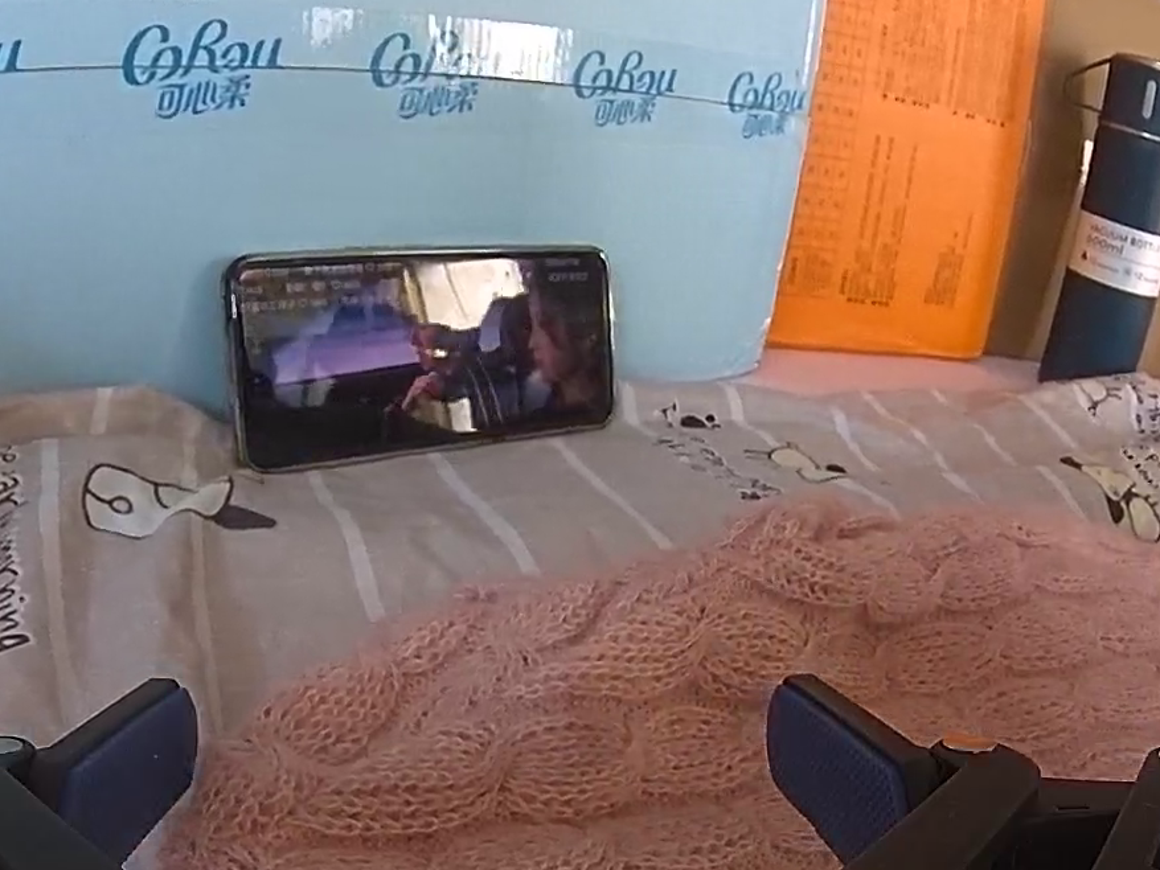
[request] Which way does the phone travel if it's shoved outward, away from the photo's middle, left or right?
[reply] left
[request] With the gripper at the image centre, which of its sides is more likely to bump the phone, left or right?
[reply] left
